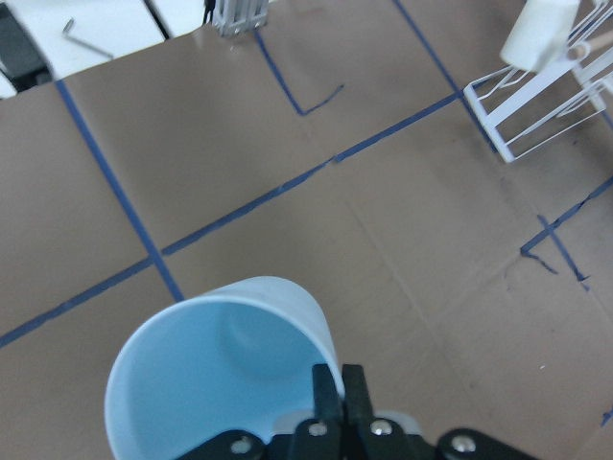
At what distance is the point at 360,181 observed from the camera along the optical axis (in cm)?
58.5

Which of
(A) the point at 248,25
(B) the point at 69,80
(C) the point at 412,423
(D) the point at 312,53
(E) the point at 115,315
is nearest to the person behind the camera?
(C) the point at 412,423

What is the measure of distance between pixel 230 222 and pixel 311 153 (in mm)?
142

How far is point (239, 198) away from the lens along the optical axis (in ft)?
1.756

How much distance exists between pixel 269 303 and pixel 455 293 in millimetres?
473

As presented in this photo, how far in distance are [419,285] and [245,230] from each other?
0.232 metres

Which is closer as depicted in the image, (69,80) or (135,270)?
(135,270)

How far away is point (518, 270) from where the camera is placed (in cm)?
61.1

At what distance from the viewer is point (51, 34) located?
23.62 inches

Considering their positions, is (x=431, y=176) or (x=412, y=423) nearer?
(x=412, y=423)

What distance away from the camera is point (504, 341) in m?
0.575

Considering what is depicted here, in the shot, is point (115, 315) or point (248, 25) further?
point (248, 25)

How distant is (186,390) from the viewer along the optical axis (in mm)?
182

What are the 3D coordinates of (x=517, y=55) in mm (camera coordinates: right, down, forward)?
(281, -233, 586)

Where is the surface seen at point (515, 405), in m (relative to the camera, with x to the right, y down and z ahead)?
(0.263, 0.221, 0.554)

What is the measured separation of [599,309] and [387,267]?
331mm

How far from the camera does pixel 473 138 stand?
0.654 m

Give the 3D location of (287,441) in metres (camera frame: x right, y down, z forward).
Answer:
(-0.005, 0.055, 0.116)

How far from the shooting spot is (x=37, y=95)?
0.506 metres

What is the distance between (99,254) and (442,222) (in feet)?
1.400

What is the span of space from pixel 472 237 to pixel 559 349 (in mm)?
190

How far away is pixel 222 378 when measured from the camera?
200 mm

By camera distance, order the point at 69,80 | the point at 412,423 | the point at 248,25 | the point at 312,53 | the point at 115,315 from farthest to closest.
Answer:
the point at 312,53 > the point at 248,25 > the point at 69,80 > the point at 115,315 > the point at 412,423
